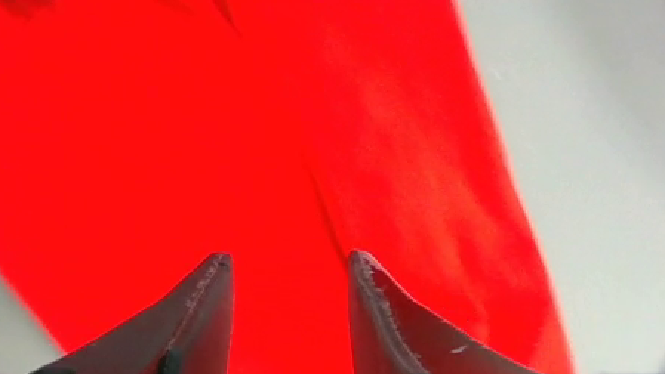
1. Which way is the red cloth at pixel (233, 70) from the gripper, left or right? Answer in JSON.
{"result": "left"}
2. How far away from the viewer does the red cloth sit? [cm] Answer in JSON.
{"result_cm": 21.8}
